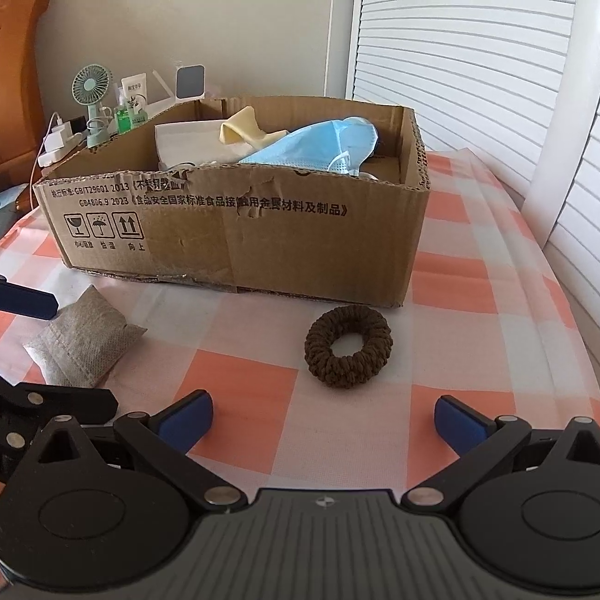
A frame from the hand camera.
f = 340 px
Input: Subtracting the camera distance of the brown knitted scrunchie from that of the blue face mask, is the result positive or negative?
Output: positive
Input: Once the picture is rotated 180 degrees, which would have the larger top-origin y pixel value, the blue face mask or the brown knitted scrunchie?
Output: the blue face mask
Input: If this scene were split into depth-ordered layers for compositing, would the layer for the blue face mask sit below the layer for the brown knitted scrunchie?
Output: yes
